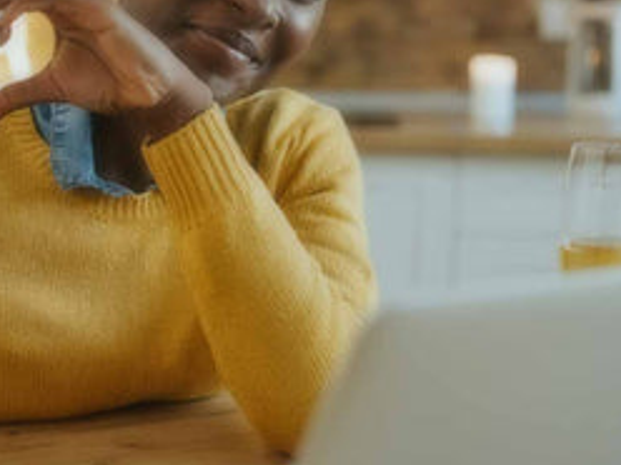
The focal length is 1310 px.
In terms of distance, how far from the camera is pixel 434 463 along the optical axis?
18.9 inches

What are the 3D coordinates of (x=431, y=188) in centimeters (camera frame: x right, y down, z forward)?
(23, -8, 255)

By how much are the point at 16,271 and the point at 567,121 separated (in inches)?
82.2

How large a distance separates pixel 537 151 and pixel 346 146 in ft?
4.60

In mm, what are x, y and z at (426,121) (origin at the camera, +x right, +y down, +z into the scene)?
(255, -245, 2894)

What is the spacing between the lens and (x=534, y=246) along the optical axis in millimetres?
2576

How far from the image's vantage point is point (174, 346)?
1017 millimetres

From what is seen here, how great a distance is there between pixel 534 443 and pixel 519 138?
6.68 ft

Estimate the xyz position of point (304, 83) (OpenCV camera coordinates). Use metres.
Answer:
(-0.02, -0.36, 3.14)

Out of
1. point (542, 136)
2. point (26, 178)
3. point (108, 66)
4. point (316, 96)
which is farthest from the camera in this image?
point (316, 96)

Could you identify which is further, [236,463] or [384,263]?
[384,263]

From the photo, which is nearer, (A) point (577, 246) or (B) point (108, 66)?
(B) point (108, 66)

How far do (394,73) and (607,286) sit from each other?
2.72 meters

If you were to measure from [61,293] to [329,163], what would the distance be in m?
0.27

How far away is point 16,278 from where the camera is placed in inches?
38.5

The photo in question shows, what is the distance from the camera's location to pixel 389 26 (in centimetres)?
314

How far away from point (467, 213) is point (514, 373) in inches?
82.6

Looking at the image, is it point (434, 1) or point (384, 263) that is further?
point (434, 1)

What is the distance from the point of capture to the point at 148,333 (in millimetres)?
1007

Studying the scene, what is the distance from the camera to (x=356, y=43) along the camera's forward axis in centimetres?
314

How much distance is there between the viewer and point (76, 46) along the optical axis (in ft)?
2.79

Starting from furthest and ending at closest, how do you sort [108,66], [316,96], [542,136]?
[316,96] > [542,136] > [108,66]

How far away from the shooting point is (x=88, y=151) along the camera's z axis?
3.29 ft
